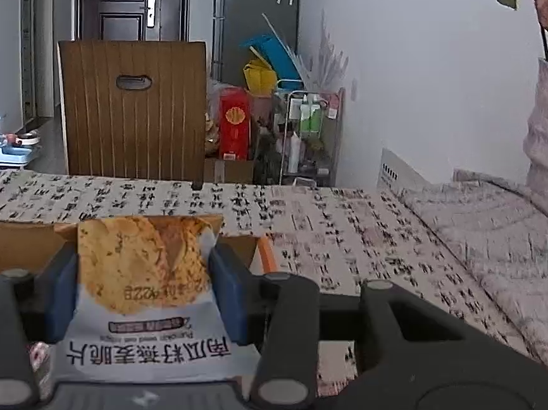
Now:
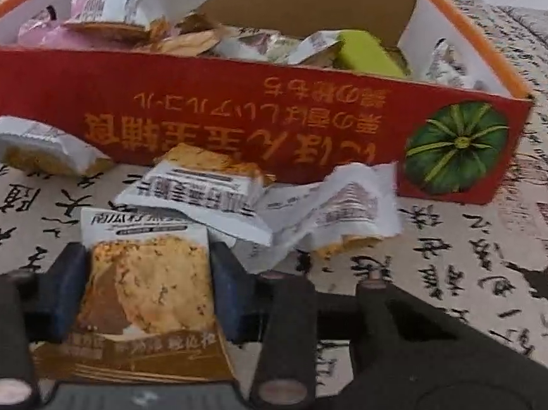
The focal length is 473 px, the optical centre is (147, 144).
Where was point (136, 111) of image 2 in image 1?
out of view
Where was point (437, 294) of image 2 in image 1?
out of view
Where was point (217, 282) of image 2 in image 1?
on the gripper
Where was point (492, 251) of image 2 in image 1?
out of view
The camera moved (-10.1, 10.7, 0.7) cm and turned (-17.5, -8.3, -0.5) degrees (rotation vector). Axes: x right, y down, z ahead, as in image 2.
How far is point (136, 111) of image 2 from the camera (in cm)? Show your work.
Match in image 1: out of view, so can't triangulate
Depth by eye ≈ 23.9 cm
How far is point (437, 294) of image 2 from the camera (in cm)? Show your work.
Match in image 1: out of view, so can't triangulate
Depth by eye ≈ 17.4 cm
